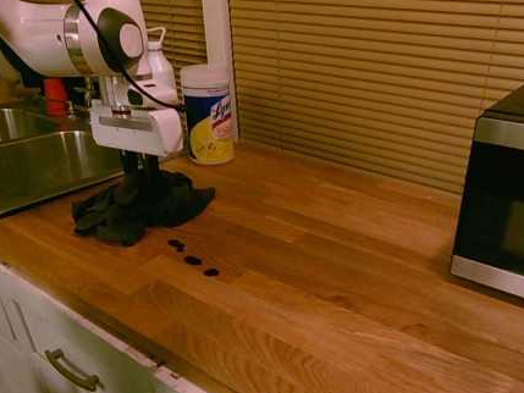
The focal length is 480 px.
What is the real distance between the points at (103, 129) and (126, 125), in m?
0.067
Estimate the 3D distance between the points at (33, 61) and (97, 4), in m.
0.120
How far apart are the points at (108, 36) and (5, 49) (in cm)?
14.1
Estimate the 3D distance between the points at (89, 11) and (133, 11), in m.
0.103
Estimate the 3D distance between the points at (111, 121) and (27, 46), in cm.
19.1
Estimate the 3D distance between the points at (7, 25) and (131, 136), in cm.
23.1
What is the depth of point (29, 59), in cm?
66.8
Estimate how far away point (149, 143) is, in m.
0.793
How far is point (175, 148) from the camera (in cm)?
78.9
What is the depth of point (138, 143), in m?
0.809
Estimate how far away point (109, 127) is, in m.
0.840
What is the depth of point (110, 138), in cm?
84.9
